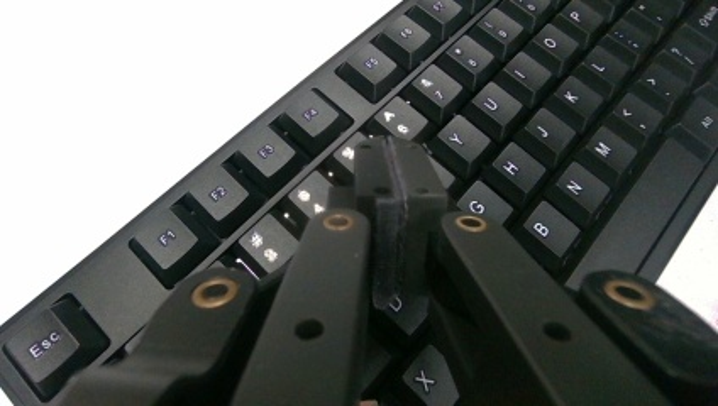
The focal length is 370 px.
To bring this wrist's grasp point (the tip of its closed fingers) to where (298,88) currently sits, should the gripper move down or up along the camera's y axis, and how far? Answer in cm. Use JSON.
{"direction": "up", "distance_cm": 3.4}

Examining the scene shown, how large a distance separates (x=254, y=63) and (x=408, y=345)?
0.401 ft

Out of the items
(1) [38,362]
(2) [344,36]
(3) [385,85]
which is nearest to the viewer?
(1) [38,362]

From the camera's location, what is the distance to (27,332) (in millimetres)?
93

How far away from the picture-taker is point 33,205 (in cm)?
12.4

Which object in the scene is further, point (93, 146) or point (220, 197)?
point (93, 146)

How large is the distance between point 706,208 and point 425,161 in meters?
0.122

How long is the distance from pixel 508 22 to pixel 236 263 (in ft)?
0.417

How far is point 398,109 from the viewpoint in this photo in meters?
0.120

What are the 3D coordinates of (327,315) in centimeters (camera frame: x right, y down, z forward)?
(-0.5, 1.7, 5.5)

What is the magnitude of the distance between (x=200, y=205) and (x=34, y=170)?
0.074 meters

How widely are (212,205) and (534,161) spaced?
10.0 centimetres

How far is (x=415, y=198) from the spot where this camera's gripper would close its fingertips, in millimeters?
28

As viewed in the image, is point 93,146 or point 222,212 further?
point 93,146

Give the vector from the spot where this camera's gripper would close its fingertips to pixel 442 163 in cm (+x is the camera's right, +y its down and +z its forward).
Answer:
(2.3, -0.8, 1.2)

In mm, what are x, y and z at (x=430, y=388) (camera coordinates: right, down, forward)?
(18, 48, 94)

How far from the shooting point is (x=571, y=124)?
12.5 centimetres

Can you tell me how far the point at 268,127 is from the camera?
116 mm

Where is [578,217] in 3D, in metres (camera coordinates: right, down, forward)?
(0.067, 0.004, 0.112)

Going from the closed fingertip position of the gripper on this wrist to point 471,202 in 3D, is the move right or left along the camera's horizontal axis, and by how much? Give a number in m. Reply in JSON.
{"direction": "right", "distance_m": 0.029}

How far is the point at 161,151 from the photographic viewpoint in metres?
0.134

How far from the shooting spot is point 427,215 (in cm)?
8.2

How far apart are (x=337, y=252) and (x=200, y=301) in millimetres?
25

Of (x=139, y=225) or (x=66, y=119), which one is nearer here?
(x=139, y=225)

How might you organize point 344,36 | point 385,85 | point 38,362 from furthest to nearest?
1. point 344,36
2. point 385,85
3. point 38,362

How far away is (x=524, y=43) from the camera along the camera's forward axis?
13.7 cm

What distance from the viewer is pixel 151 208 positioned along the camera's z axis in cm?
10.9
